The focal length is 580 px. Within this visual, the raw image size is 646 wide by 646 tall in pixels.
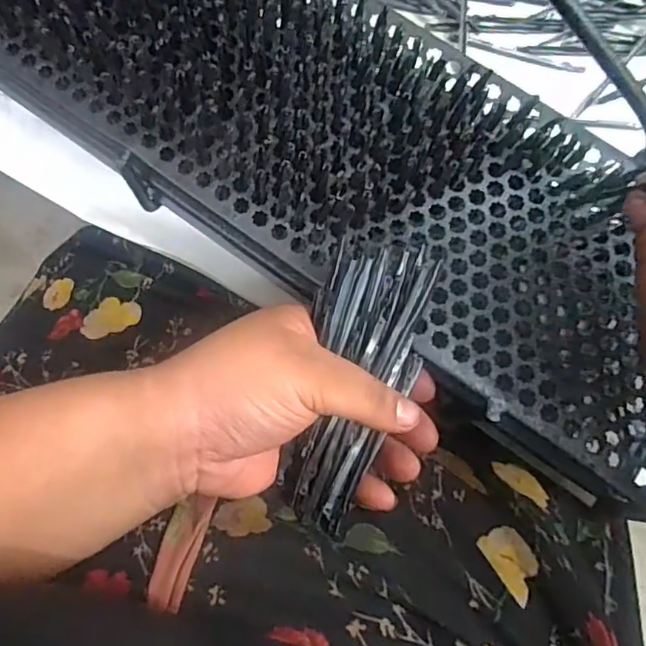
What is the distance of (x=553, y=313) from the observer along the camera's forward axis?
0.293 meters

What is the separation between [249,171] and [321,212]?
0.140 ft

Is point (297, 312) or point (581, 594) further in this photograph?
point (581, 594)

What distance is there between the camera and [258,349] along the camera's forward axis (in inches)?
9.82

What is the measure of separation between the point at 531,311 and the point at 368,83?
14.1cm

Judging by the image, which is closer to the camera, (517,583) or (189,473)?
(189,473)

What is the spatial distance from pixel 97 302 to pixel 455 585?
271mm

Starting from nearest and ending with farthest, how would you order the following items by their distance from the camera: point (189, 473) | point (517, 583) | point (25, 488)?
1. point (25, 488)
2. point (189, 473)
3. point (517, 583)

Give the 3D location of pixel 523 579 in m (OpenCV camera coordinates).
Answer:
(0.100, 0.130, 0.321)

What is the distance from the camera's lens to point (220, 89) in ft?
0.924

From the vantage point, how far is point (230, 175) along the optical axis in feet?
0.955

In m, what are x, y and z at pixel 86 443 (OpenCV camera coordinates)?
(-0.097, 0.048, 0.229)

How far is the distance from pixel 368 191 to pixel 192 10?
0.125 meters

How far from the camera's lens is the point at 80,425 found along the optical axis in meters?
0.231

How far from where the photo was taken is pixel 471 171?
297 mm

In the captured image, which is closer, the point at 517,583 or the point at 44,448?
the point at 44,448

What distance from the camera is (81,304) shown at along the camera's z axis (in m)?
0.381

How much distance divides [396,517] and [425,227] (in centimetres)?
15.0

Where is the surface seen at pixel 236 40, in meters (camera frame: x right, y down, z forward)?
(-0.045, -0.143, 0.279)

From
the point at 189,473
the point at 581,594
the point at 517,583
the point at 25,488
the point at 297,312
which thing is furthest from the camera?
the point at 581,594

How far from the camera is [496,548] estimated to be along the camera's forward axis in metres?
0.322

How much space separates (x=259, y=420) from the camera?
0.790 feet

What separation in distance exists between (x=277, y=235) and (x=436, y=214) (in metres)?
0.081
